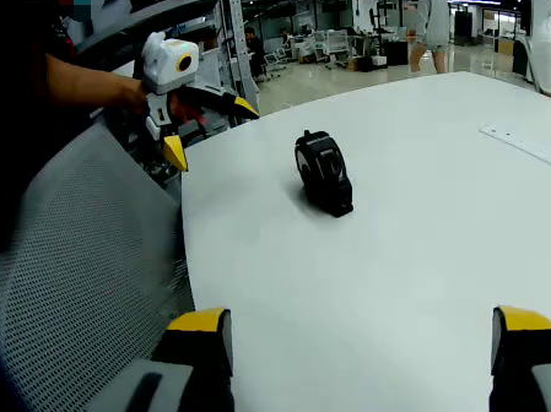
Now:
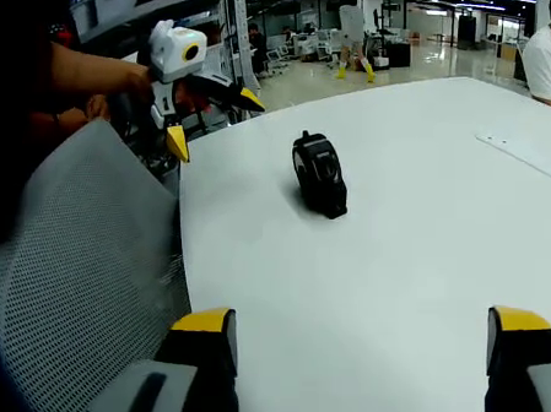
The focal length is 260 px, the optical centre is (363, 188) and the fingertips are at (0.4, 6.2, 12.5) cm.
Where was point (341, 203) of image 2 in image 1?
[347, 201]
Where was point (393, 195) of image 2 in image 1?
[398, 191]
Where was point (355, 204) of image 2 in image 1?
[359, 201]
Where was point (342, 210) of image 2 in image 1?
[348, 208]
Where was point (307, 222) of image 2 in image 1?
[311, 221]
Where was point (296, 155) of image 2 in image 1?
[299, 153]
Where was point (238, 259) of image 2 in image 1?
[243, 261]
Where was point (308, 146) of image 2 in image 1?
[311, 144]
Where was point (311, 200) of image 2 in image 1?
[315, 198]
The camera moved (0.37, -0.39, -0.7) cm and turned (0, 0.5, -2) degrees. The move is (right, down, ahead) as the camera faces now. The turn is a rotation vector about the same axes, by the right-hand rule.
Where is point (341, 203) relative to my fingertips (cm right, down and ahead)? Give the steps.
In image 1: (347, 201)
Lens distortion: small
With the camera's turn undone = (347, 201) rotated by (0, -0.5, 2) degrees = (344, 200)
Disparity in x = 344 − 341 = 3 px, too small to triangulate
Estimated depth ≈ 33.2 cm
Right of the camera = (x − centre x) × depth ÷ focal length = (341 − 363) × 33.2 ÷ 260 = -2.8 cm
Down from the camera = (y − centre y) × depth ÷ focal length = (203 − 188) × 33.2 ÷ 260 = 1.9 cm
Offset = (right, down, depth) − fingertips = (-2.8, 1.9, 33.2) − (0.4, 6.2, 12.5) = (-3.2, -4.3, 20.7) cm
Between the fingers? no
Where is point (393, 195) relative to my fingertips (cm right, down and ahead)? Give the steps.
In image 1: (398, 191)
Lens distortion: small
With the camera's turn undone = (398, 191) rotated by (0, -0.5, 2) degrees = (396, 192)
Disparity in x = 396 − 393 = 3 px, too small to triangulate
Estimated depth ≈ 36.3 cm
Right of the camera = (x − centre x) × depth ÷ focal length = (393 − 363) × 36.3 ÷ 260 = 4.2 cm
Down from the camera = (y − centre y) × depth ÷ focal length = (195 − 188) × 36.3 ÷ 260 = 1.0 cm
Offset = (right, down, depth) − fingertips = (4.2, 1.0, 36.3) − (0.4, 6.2, 12.5) = (3.8, -5.2, 23.8) cm
Between the fingers? no
